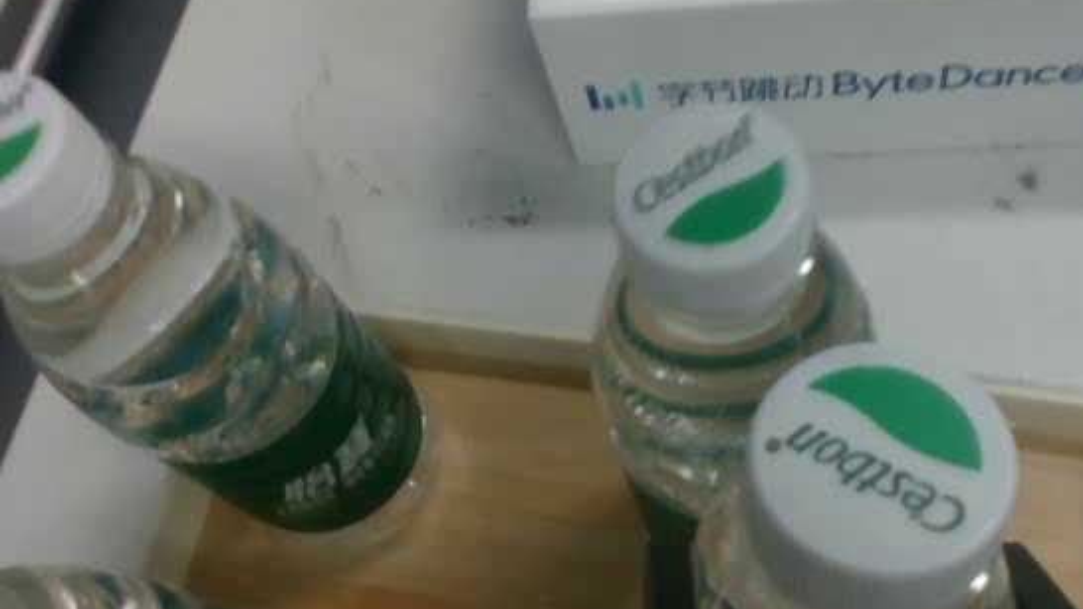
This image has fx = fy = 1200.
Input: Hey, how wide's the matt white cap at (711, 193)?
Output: 3.0 cm
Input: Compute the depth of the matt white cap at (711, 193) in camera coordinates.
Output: 18.3 cm
